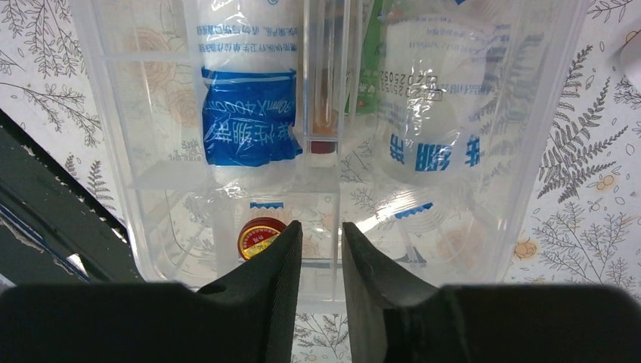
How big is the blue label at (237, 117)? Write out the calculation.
Physical size ~ 3.0 cm
Endpoints: (202, 117), (295, 117)
Size in the image = 295 - 202 = 93 px
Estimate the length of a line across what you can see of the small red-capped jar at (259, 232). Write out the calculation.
Physical size ~ 2.3 cm
Endpoints: (239, 253), (273, 218)
Size in the image = sqrt((273 - 239)**2 + (253 - 218)**2) = 49 px
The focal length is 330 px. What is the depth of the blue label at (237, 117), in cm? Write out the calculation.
Depth = focal length * physical size / size in the image = 330 * 3.0 / 93 = 10.6 cm
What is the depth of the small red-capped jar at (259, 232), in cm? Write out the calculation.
Depth = focal length * physical size / size in the image = 330 * 2.3 / 49 = 15.5 cm
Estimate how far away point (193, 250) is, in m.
0.289
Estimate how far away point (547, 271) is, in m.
0.298
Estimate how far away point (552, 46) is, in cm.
21.9
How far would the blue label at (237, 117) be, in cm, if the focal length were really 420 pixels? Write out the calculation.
Depth = focal length * physical size / size in the image = 420 * 3.0 / 93 = 13.5 cm
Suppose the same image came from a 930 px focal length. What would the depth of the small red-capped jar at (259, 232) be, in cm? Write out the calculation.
Depth = focal length * physical size / size in the image = 930 * 2.3 / 49 = 43.7 cm
